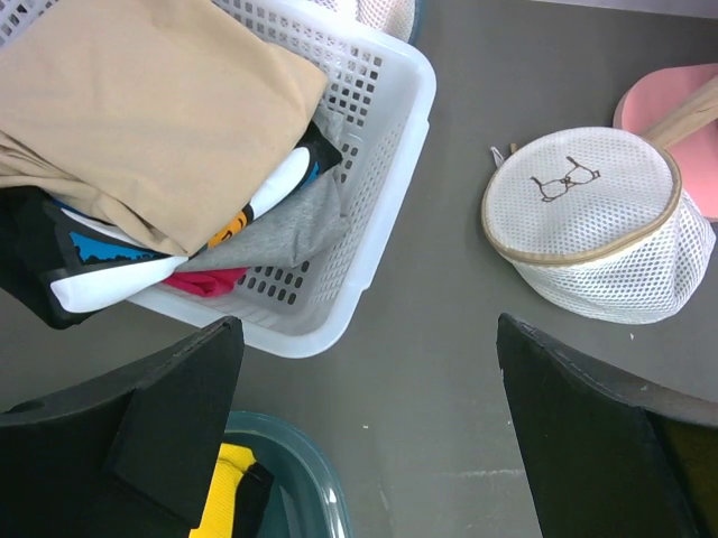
Does the white slatted basket at pixel x=381, y=168 appear on the left or right relative to the tool tip?
Right, judging by the image.
How much more forward travel do the fingers need to be level with the white slatted basket at pixel x=381, y=168?
Approx. 20.6 cm.
